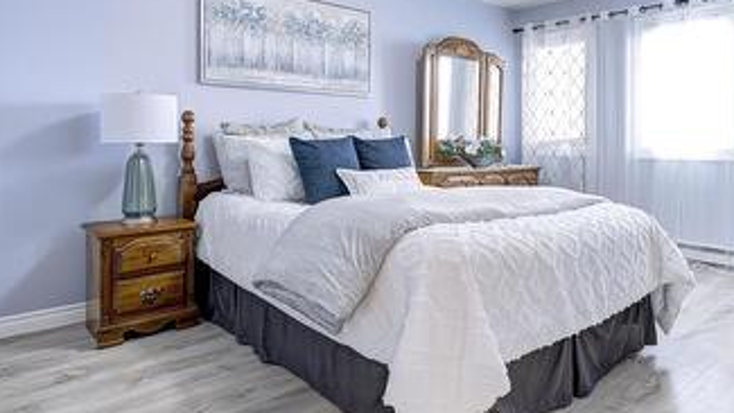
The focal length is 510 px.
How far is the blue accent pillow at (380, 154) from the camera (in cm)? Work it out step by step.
Endpoints: (356, 153), (411, 151)
True size ≈ 35.5 cm
Apparent size = √((411 − 356)² + (153 − 151)²) = 55 px
Depth = focal length × true size ÷ apparent size = 510 × 35.5 ÷ 55 = 329.2 cm
